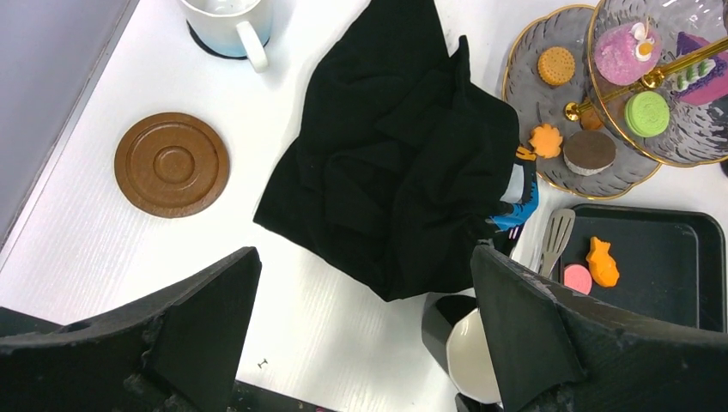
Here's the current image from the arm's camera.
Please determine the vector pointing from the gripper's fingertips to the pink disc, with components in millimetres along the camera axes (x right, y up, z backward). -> (260, -68, -308)
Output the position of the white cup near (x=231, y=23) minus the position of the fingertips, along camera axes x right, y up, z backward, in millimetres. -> (-125, 187, -188)
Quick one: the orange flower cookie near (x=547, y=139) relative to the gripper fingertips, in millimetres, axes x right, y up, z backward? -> (219, 102, -303)
